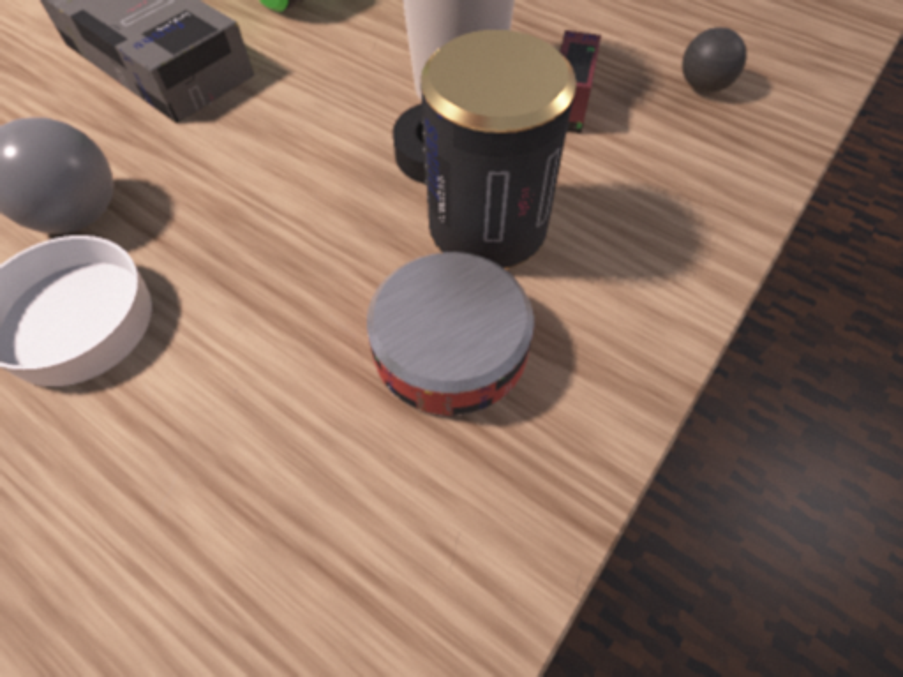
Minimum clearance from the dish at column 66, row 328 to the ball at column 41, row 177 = 0.9 centimetres
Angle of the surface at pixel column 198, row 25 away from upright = 90°
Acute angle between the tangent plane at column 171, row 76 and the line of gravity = 0°
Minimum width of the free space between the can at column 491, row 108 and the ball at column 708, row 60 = 15.7 centimetres
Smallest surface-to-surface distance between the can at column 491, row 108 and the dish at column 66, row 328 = 16.6 centimetres
